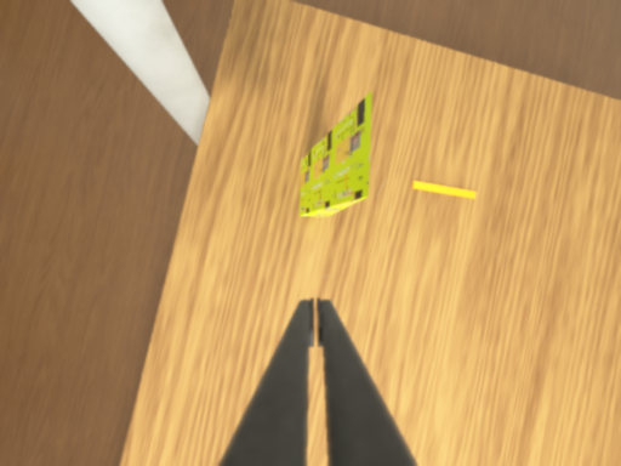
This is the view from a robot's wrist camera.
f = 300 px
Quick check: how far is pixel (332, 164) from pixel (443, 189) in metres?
0.180
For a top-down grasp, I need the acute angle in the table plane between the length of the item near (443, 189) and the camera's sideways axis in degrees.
9
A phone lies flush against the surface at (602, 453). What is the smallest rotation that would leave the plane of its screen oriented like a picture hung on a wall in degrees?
90
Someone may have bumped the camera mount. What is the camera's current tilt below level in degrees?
84
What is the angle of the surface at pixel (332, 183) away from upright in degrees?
11
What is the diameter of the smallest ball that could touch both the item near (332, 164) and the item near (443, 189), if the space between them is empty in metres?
0.101
